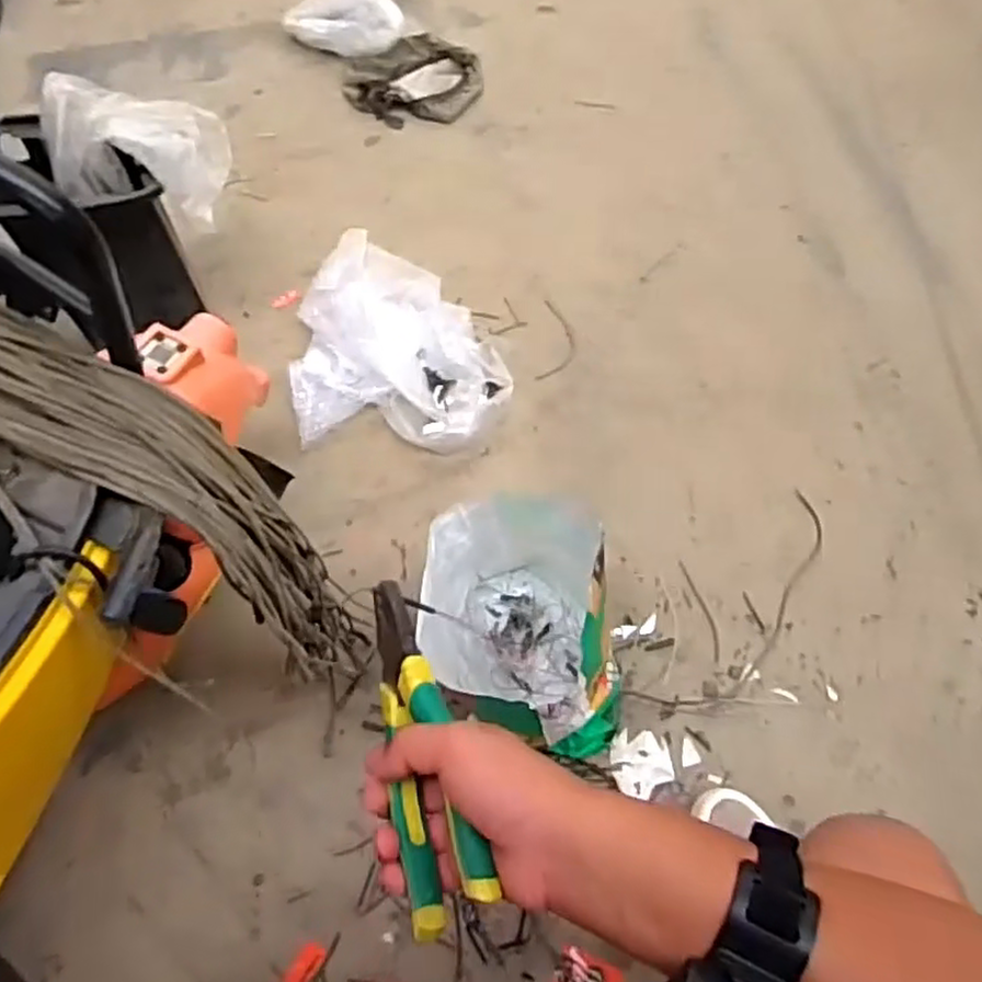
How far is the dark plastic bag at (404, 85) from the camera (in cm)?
170.8
